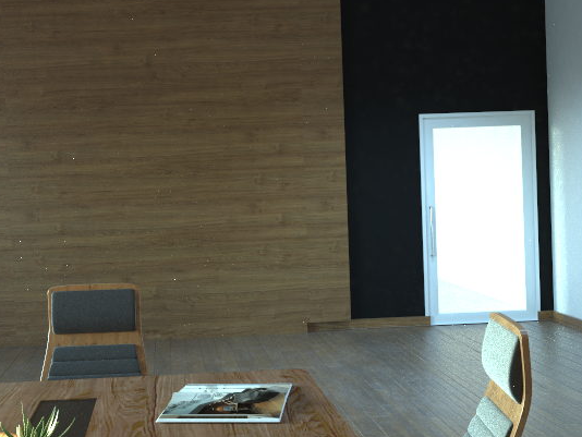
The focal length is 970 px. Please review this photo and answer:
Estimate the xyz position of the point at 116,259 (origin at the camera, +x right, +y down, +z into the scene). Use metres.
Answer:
(-1.74, 0.41, 9.51)

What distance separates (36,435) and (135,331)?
5.61ft

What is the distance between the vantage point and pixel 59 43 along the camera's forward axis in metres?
9.36

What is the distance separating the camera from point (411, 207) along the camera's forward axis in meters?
9.99

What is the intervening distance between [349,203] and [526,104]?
2.10 meters

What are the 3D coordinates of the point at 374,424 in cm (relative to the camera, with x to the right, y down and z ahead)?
(51, 128, 610)

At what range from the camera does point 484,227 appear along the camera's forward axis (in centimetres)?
1012

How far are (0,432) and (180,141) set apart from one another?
6.77 metres

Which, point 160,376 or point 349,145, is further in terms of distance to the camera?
point 349,145

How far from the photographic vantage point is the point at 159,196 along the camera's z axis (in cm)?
954

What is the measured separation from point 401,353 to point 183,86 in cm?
336

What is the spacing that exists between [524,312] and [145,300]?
3.90m

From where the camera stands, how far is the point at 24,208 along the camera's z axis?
30.7ft

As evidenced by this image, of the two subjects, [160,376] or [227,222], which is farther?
[227,222]

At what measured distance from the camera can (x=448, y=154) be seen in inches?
395

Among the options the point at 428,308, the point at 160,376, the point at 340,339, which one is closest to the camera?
the point at 160,376

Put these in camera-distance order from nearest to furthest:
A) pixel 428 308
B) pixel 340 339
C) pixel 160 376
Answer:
pixel 160 376 < pixel 340 339 < pixel 428 308

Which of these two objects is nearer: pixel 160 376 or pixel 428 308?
pixel 160 376

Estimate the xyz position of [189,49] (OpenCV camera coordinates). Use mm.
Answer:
(-1014, -1680, 9527)

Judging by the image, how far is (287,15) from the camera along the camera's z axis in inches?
380

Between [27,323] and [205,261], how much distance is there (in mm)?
1865

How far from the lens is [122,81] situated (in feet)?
31.0

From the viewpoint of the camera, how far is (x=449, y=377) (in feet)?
24.5
